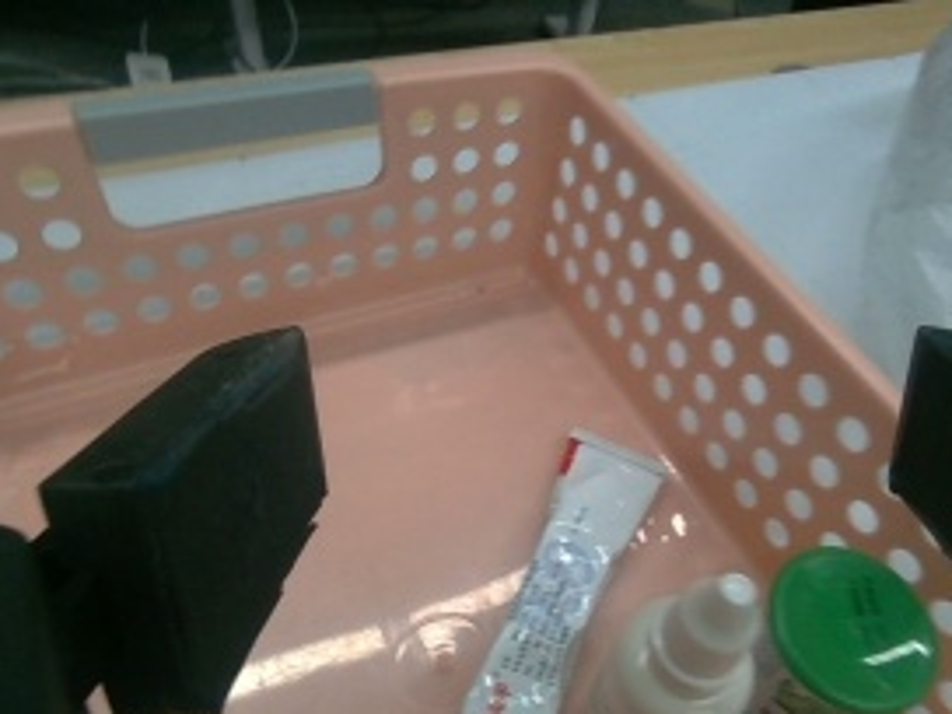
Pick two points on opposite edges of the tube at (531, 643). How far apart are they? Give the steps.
Real span ≈ 2.1 cm
Edges: (502, 632), (577, 662)
Span in pixels = √((577 − 502)² + (662 − 632)²) = 81 px
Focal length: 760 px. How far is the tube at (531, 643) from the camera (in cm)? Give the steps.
Distance = focal length × real span / span in pixels = 760 × 2.1 / 81 = 19.7 cm
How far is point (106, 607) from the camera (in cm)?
6.8
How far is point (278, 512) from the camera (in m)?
0.089
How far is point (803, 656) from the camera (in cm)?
16.2
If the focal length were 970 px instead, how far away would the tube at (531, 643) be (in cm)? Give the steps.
Distance = focal length × real span / span in pixels = 970 × 2.1 / 81 = 25.1 cm
